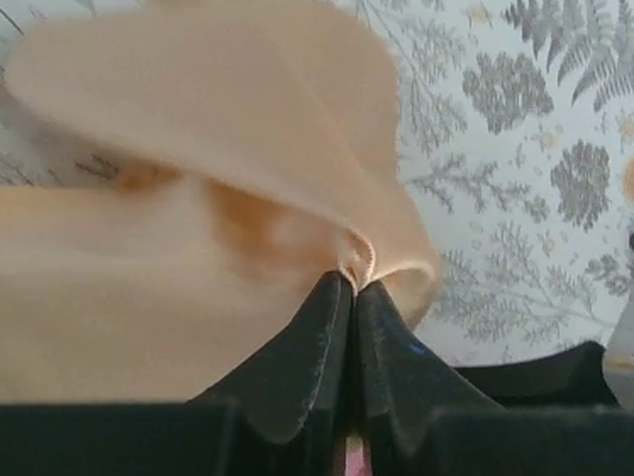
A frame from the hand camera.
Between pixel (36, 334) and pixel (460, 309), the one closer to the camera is pixel (36, 334).
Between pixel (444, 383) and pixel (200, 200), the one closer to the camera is pixel (444, 383).
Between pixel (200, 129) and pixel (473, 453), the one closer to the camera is pixel (473, 453).
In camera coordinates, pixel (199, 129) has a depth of 28 centimetres.
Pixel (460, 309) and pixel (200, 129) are 22 centimetres apart.
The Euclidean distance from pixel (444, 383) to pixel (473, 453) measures 6 centimetres.
